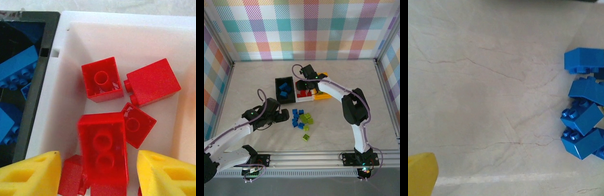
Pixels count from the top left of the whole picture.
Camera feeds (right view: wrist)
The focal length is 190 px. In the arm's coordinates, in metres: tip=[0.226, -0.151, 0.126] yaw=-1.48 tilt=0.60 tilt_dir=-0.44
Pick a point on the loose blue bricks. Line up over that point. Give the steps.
Loose blue bricks: at (584, 60)
Where the gripper would land: (495, 130)
Gap right in the picture ≈ 0.084 m
Gap up in the picture ≈ 0.070 m
Picture right, in the arm's axes = (cos(yaw), sin(yaw)) = (cos(-1.48), sin(-1.48)) = (0.091, -0.996)
Picture up, in the arm's axes = (-sin(yaw), cos(yaw)) = (0.996, 0.091)
Move = gap right × picture right + gap up × picture up = 0.084 × (0.091, -0.996) + 0.070 × (0.996, 0.091) = (0.077, -0.077) m
Goal = tip + move = (0.226, -0.151) + (0.077, -0.077) = (0.303, -0.228) m
Length of the move = √(0.077² + (-0.077)²) = 0.109 m
Lined up before moving (within 0.02 m)? 0.109 ≥ 0.02, so no
